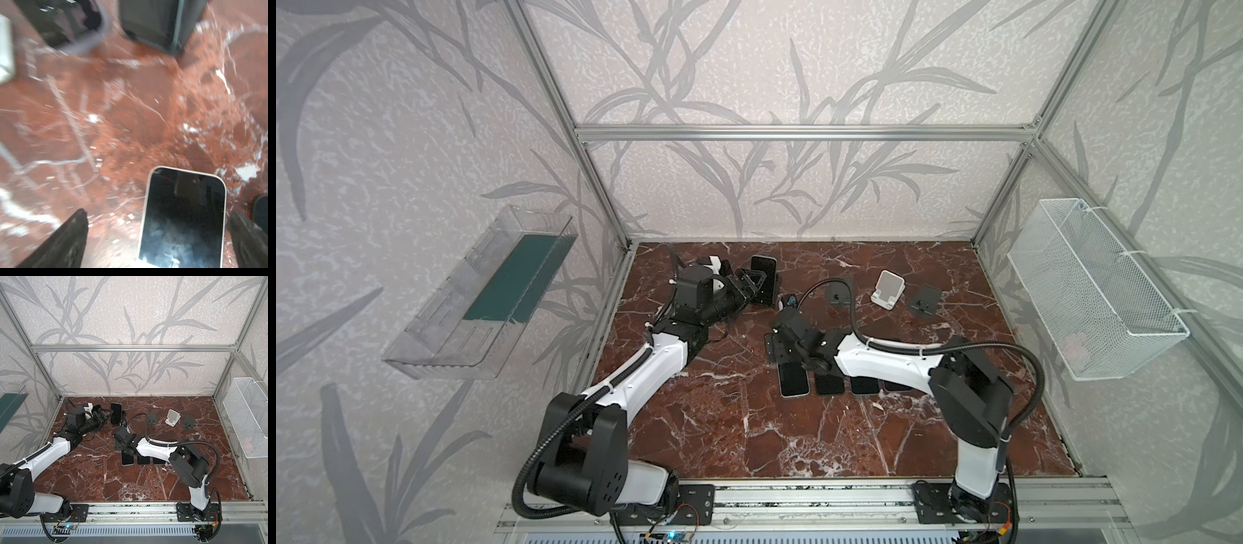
[request] How far should the hand move laterally to line up with the flat white-edged phone at x=181, y=223 in cm?
[reply] right: 2.4
[request] Suppose you drive the end effector forward by 6 centimetres. Would you still come up short of the flat white-edged phone at x=181, y=223? Reply YES or NO.
[reply] NO
[request] To point directly at the flat white-edged phone at x=181, y=223, which way does the arm need to shift in the wrist camera view, upward or downward?
[reply] down
